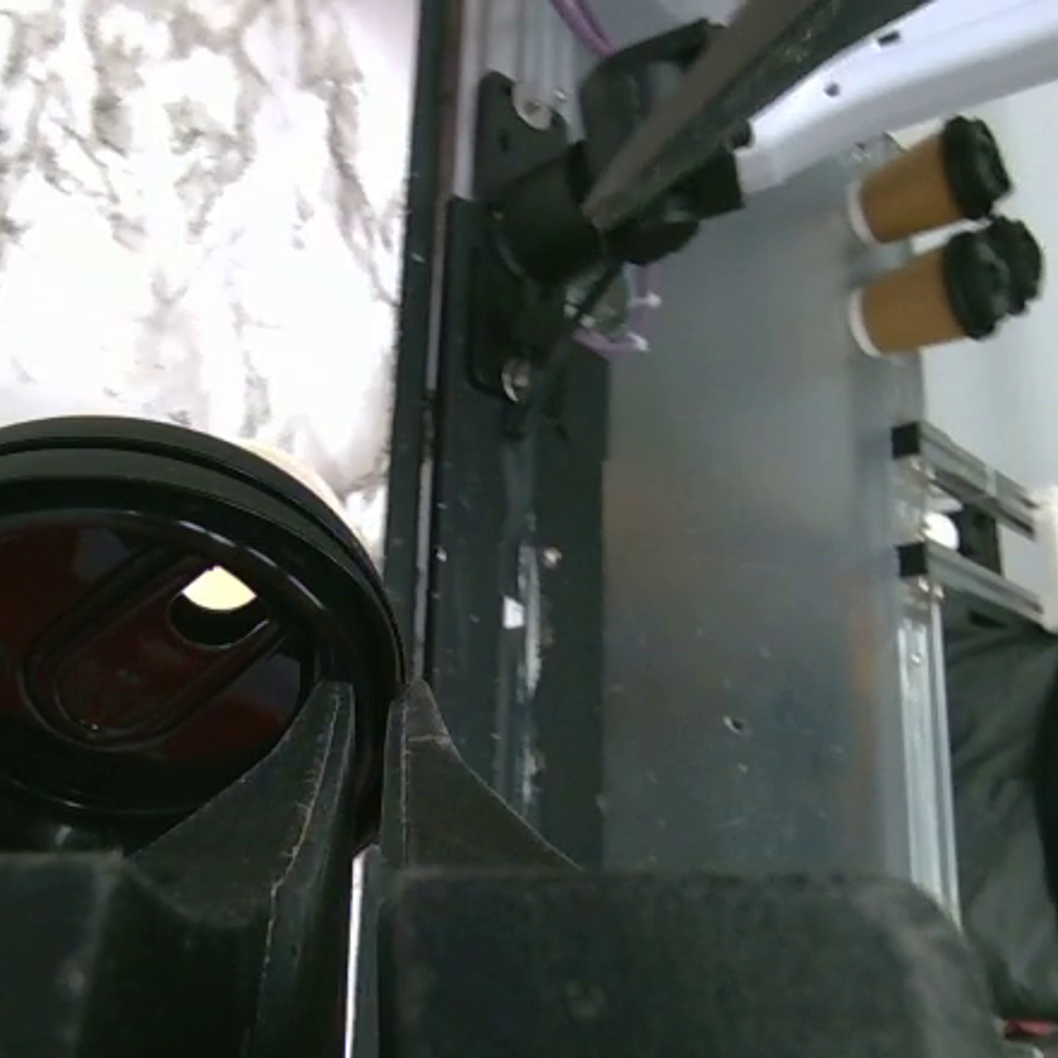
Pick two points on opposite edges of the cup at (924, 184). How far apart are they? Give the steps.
Real span ≈ 7.2 cm
Edge pixels: (912, 148), (940, 227)
Span in the image = sqrt((940 - 912)^2 + (227 - 148)^2) = 84 px
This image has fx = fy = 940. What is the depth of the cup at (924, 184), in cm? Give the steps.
Distance = focal length * real span / span in the image = 940 * 7.2 / 84 = 80.6 cm
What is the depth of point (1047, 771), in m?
0.892
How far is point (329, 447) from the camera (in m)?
0.442
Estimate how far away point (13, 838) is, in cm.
15.6
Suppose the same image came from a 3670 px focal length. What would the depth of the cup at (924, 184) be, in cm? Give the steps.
Distance = focal length * real span / span in the image = 3670 * 7.2 / 84 = 314.6 cm
